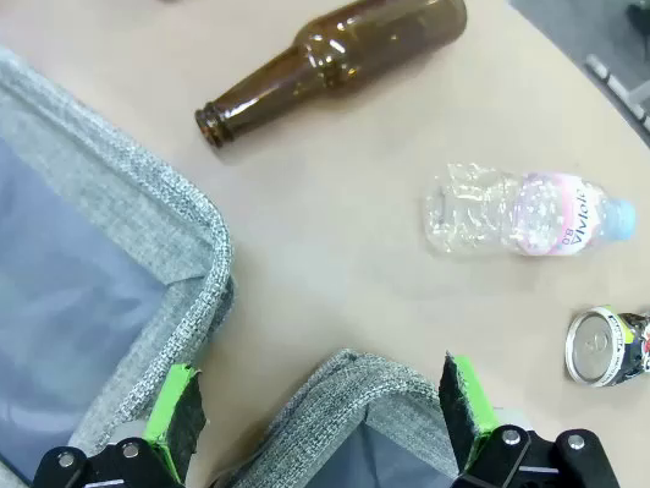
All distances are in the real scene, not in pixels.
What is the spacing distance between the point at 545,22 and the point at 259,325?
1.923 metres

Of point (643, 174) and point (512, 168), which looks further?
point (643, 174)

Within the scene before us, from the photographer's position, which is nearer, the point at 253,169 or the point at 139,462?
the point at 139,462

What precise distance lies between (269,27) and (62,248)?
0.667 feet

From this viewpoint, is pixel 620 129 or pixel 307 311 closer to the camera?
pixel 307 311

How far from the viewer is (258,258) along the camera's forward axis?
0.264 metres

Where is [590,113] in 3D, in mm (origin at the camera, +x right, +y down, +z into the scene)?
(235, -116, 332)

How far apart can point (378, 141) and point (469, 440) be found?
221mm

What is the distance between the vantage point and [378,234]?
0.916ft

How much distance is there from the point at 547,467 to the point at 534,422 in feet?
0.771

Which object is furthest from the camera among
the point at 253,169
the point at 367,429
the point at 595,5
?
the point at 595,5

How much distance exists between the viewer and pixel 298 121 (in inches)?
11.06

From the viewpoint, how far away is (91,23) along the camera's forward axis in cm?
26.6

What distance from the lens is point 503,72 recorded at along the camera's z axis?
31.8 cm

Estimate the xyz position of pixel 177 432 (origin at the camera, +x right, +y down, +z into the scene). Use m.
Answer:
(-0.040, 0.051, 0.108)

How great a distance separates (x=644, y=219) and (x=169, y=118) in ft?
1.307

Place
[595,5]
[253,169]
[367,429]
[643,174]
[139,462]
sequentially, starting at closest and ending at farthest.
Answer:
[139,462] < [367,429] < [253,169] < [643,174] < [595,5]

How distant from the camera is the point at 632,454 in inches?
11.60

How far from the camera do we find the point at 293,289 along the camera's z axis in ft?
0.870

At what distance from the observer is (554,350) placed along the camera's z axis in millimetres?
292

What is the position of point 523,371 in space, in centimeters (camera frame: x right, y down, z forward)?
(14.1, 8.9, 28.5)

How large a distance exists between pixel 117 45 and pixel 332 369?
0.261 m

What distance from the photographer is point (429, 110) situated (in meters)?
0.299
